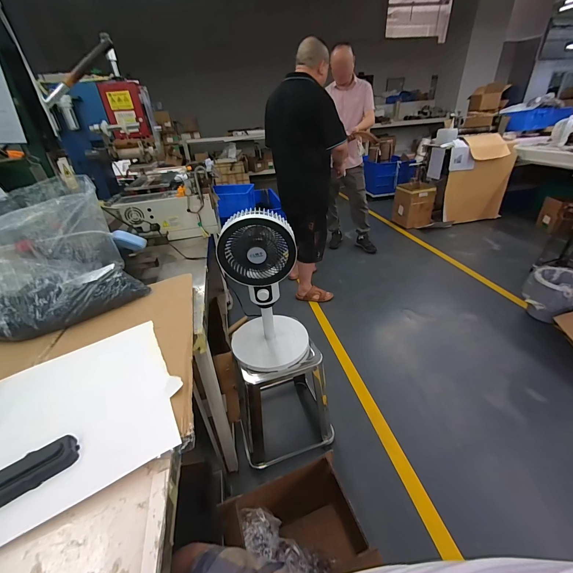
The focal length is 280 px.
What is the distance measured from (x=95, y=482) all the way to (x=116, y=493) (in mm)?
49

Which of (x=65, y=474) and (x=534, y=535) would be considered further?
(x=534, y=535)

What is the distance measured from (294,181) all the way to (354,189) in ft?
3.298

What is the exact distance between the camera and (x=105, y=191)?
1.598 m

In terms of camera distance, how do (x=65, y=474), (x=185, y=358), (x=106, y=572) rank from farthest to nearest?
1. (x=185, y=358)
2. (x=65, y=474)
3. (x=106, y=572)

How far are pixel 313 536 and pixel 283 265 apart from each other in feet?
3.054

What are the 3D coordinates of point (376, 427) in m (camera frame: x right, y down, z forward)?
(0.389, 0.613, 1.229)

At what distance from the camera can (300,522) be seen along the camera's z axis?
998 millimetres

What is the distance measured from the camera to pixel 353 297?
234.1 centimetres

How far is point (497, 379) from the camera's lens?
1.387 metres

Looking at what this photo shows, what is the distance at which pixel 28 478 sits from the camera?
0.410m

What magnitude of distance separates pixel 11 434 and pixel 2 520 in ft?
0.442

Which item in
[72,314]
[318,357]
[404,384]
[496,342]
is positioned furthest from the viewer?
[496,342]

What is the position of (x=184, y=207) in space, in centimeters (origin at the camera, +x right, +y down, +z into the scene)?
(-43.0, -33.5, 119.8)

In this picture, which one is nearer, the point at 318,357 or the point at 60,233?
the point at 60,233

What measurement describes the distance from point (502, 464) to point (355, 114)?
2432 mm

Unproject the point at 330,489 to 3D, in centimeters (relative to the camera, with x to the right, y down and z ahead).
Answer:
(15.8, 73.1, 102.4)

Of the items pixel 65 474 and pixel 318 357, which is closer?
pixel 65 474

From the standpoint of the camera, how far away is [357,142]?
220.6 centimetres

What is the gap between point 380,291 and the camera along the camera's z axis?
2258mm

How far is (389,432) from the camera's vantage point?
1.207 metres

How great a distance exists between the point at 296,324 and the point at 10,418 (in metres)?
0.788

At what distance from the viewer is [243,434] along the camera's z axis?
45.66 inches
